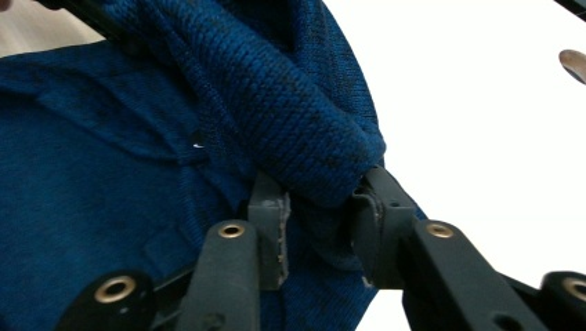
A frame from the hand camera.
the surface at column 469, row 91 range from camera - 0.237 m
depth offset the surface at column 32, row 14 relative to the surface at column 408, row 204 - 0.115 m
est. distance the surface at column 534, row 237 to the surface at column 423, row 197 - 0.075 m
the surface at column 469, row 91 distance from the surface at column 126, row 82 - 0.244 m
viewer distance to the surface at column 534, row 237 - 0.186 m
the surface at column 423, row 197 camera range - 0.184 m
